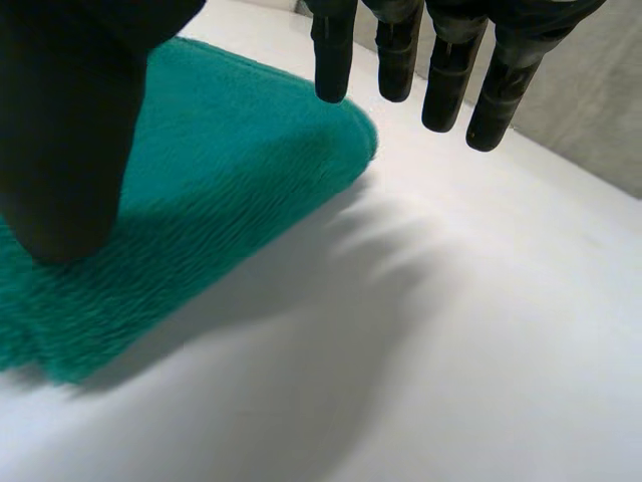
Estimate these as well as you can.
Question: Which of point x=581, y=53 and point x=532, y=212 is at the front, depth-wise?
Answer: point x=532, y=212

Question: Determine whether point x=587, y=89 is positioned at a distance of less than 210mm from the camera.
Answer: nope

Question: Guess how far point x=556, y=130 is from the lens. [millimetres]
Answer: 553mm

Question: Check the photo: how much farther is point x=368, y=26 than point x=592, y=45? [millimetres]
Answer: 215mm

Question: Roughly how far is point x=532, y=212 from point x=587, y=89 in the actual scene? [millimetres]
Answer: 293mm

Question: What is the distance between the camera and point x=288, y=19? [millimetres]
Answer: 719mm

